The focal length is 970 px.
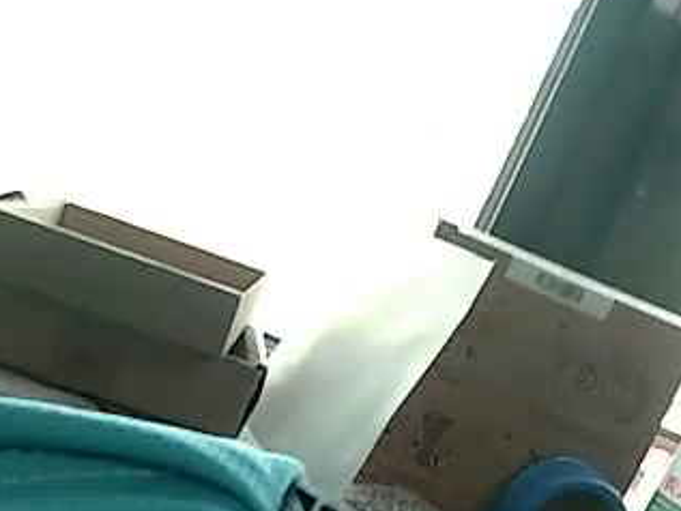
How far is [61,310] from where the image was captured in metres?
0.630

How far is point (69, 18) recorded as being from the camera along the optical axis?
1.031m

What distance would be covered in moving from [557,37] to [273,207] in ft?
1.118

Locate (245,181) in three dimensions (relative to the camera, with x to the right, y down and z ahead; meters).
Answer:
(-0.101, -0.079, 1.046)

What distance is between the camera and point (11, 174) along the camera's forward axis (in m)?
1.036

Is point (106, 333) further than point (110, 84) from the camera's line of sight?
No

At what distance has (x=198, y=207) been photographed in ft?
3.430

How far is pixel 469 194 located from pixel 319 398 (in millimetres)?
471

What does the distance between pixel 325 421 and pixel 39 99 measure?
594 mm

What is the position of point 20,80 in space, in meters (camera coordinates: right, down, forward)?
(-0.337, -0.184, 1.033)

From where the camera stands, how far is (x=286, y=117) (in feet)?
3.425

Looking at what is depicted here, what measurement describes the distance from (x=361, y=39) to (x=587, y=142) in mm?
259

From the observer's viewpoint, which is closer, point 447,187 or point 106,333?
point 106,333

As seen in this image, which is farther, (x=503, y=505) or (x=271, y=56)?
(x=271, y=56)

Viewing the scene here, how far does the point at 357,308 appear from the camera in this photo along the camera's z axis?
0.674 m

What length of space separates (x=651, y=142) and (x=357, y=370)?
1.487 feet

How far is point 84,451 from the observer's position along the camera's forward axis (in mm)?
124

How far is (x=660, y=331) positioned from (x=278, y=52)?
536 mm

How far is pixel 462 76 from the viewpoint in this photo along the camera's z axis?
104.4 cm

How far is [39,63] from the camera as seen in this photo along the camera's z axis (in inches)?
40.66

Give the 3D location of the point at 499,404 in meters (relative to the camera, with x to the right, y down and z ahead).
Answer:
(0.107, 0.101, 0.659)
